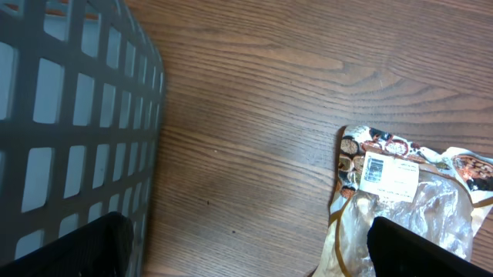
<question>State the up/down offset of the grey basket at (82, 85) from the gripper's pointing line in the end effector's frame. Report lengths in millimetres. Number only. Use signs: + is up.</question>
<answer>40</answer>
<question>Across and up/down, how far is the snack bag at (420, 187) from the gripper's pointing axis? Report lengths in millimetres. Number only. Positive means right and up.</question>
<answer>(168, -76)</answer>
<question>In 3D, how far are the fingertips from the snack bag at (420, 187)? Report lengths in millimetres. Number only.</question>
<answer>223</answer>
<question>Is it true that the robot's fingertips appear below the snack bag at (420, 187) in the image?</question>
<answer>yes</answer>
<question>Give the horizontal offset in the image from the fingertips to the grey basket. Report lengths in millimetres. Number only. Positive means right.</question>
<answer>-88</answer>
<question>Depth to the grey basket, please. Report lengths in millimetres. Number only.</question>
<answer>133</answer>
